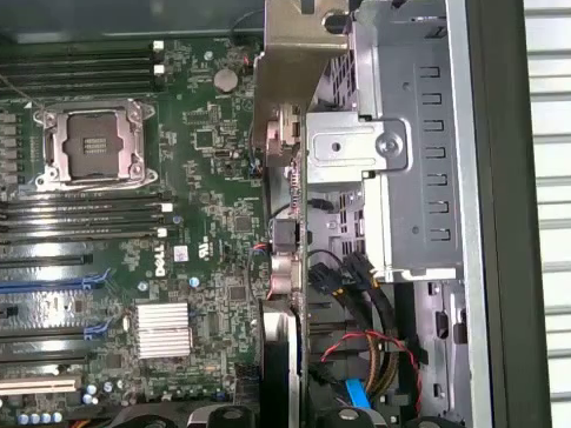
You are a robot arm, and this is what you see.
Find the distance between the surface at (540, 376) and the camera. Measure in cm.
Around 25.1 centimeters.

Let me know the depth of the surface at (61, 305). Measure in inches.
That's 14.9 inches.

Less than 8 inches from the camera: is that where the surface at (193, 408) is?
nope

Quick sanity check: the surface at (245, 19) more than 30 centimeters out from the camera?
yep

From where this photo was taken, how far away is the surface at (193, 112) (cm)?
I'd say 40.1 centimeters.

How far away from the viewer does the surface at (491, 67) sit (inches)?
About 10.5 inches.

